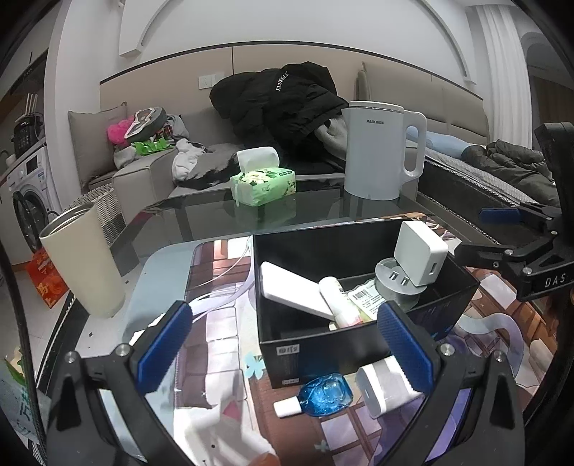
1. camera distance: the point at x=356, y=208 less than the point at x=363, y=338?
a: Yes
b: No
b
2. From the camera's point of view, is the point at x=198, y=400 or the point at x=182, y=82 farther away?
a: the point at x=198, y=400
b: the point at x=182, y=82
b
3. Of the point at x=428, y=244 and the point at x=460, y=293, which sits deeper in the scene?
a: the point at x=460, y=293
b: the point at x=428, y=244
b
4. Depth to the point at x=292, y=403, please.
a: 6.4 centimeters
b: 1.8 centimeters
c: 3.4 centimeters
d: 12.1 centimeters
d
